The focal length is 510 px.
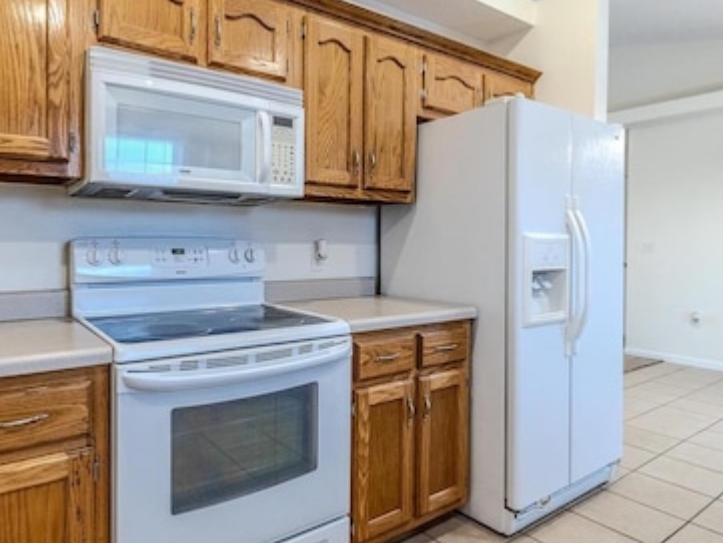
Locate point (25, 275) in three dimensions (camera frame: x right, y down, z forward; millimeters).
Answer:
(-1207, 15, 1684)

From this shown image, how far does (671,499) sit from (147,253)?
2.74 m

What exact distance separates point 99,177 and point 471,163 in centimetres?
158

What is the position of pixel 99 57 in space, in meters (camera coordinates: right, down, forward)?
(-0.83, -0.68, 1.49)

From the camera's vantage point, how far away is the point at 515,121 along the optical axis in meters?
2.21

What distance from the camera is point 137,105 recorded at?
5.18 ft

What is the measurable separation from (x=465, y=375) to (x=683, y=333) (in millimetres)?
4311

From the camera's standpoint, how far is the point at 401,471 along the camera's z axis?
2.11 meters

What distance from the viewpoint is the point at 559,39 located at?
3.09 m

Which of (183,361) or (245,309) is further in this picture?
(245,309)

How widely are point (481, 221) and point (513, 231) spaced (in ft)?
0.53

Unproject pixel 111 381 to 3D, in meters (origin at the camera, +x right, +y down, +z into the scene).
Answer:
(-0.68, 0.30, 1.31)

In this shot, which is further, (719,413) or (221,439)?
(719,413)

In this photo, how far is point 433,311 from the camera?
2.22 m

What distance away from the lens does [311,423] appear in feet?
5.76

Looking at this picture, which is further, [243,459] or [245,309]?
[245,309]

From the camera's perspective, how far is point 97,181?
1.51 meters

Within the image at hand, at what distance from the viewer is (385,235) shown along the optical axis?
2.78 m

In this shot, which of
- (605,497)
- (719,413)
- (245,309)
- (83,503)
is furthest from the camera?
(719,413)

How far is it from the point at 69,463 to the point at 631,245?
6.06 metres

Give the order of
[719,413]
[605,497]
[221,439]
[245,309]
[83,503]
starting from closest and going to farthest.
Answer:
1. [83,503]
2. [221,439]
3. [245,309]
4. [605,497]
5. [719,413]

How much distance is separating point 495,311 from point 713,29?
12.9 ft

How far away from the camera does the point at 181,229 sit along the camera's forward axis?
2.05 m
